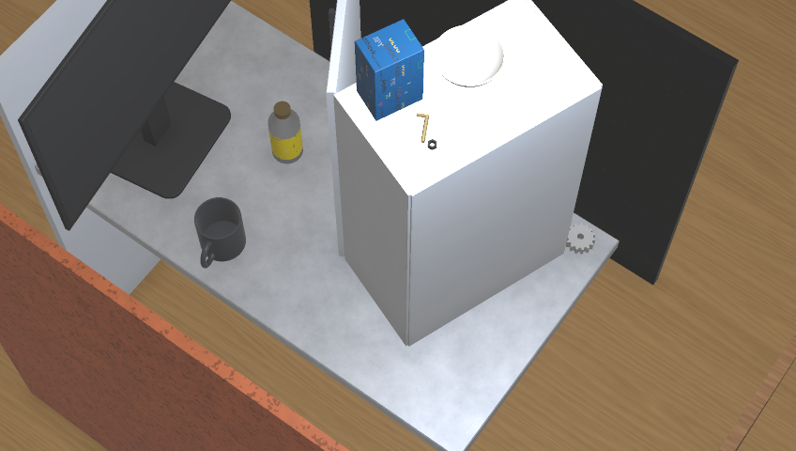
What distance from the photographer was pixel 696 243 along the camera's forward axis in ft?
11.238

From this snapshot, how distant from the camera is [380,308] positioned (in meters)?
2.552

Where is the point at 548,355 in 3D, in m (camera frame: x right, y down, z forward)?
(0.339, 0.293, 3.295)

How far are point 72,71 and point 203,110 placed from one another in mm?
502

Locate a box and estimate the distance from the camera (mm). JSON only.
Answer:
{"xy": [390, 69], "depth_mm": 2003}

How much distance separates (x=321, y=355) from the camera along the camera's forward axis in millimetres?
2519

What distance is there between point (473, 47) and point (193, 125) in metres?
0.754

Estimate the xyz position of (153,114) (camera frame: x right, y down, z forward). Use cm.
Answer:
(-43.9, -20.0, 262.7)

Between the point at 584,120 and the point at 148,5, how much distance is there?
0.747 m

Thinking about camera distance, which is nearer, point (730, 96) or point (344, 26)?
point (344, 26)

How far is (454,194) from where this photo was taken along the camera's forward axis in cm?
212.4

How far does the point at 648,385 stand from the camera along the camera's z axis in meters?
3.262

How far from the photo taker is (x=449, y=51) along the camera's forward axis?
7.035 ft

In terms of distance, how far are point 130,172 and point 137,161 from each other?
0.026 metres

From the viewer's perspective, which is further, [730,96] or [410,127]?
[730,96]

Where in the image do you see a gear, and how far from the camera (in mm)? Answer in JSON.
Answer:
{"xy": [583, 242], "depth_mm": 2600}

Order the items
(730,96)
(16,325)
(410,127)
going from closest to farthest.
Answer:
(410,127) → (16,325) → (730,96)

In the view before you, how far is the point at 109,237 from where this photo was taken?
3.113m

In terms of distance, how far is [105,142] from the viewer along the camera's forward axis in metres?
2.468
